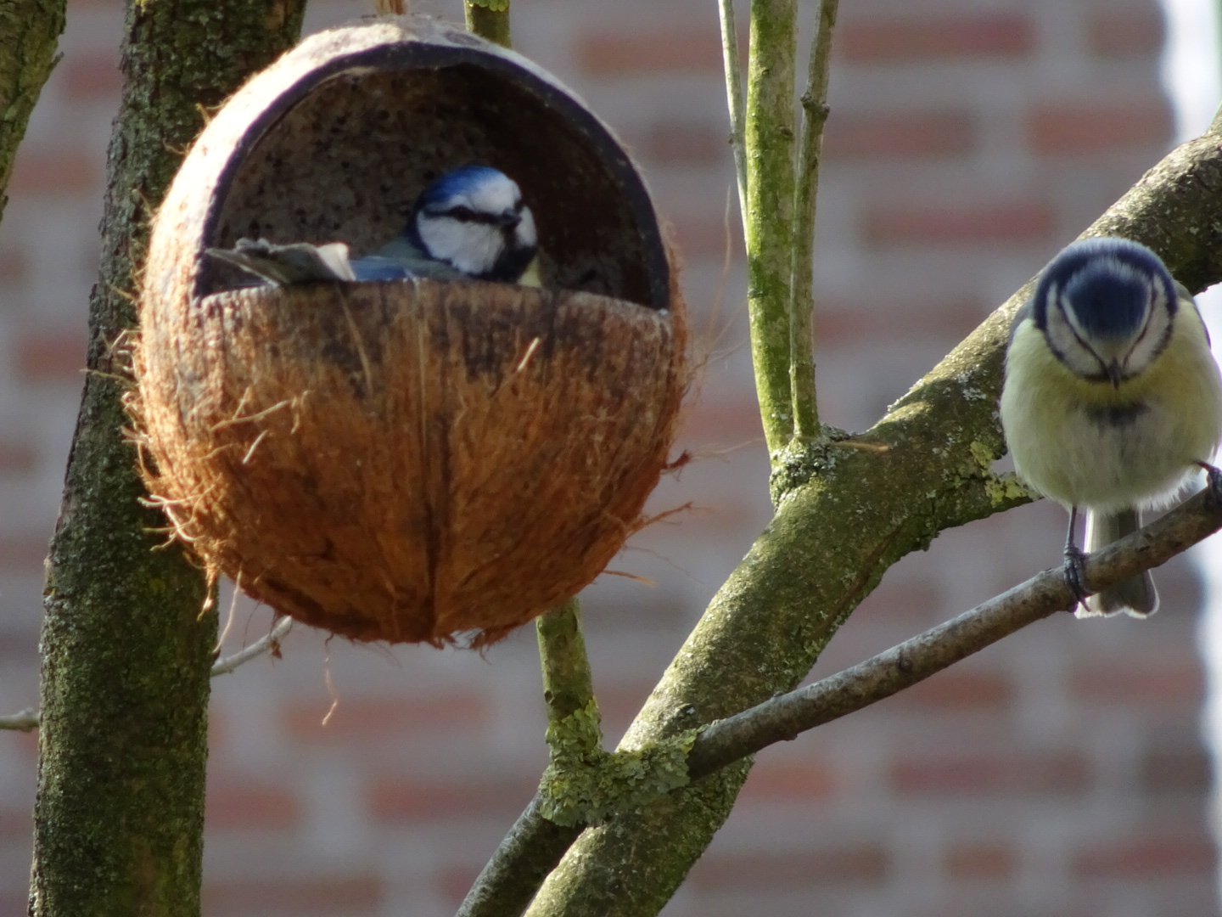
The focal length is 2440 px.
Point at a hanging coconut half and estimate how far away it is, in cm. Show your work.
Location: (405, 371)
Opposite edges: (390, 24), (424, 639)
Span in pixels = √((424 − 390)² + (639 − 24)²) = 616 px
Physical span ≈ 12.5 cm
Depth = focal length × physical span ÷ span in pixels = 2440 × 12.5 ÷ 616 = 49.5 cm
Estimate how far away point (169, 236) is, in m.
0.51
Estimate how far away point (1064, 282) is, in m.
0.63
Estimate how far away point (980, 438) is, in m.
0.61
